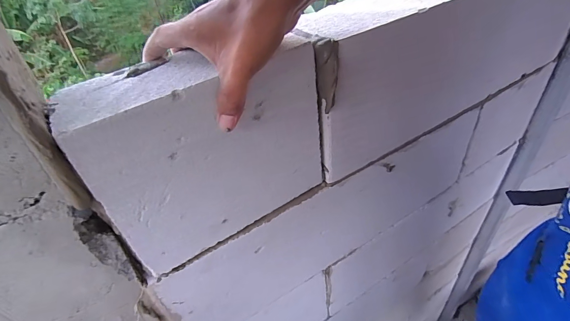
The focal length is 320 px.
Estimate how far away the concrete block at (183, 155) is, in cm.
36.8
